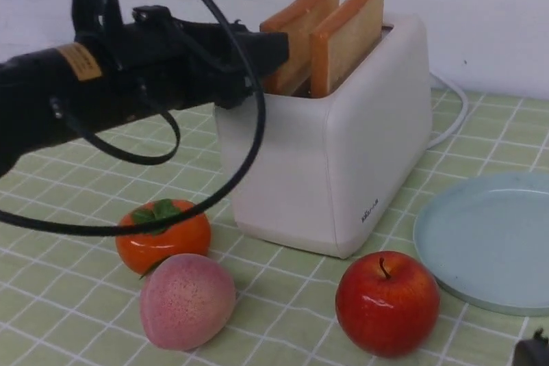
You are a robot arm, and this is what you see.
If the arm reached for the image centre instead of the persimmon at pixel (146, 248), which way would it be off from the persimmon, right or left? Right.
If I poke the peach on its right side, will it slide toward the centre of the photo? No.
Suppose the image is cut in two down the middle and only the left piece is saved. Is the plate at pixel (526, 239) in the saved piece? No.
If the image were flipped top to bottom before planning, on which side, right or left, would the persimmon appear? Left.
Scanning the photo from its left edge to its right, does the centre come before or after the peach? After.
